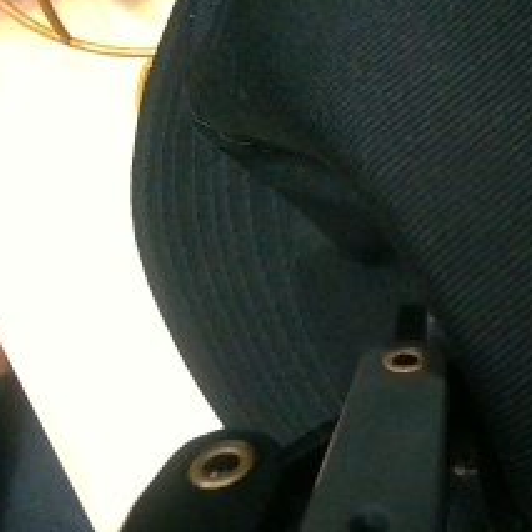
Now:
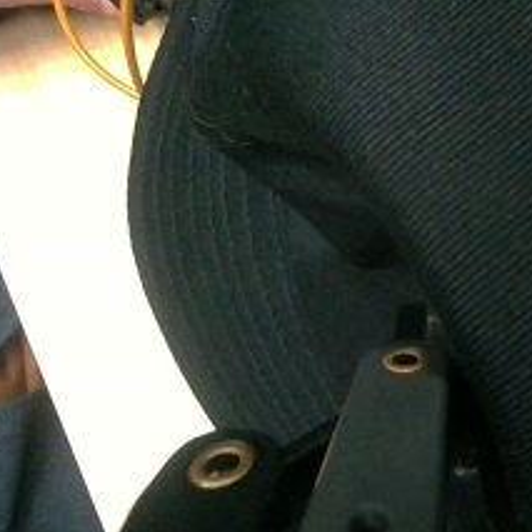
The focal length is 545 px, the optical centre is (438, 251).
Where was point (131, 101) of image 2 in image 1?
[79, 63]
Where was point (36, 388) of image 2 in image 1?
[4, 372]
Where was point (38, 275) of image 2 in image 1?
out of view
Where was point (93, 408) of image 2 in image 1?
[64, 389]
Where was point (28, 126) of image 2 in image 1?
out of view
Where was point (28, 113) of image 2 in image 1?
out of view
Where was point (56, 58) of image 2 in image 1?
out of view
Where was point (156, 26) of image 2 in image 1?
out of view
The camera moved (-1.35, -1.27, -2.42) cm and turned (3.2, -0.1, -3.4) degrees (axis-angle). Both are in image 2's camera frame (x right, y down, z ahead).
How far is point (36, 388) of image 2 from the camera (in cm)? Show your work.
Match in image 1: (4, 372)
Lens distortion: too large to triangulate
Depth by eye ≈ 41.0 cm
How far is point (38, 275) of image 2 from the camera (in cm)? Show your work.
Match in image 1: out of view, so can't triangulate
Depth by eye ≈ 40.7 cm
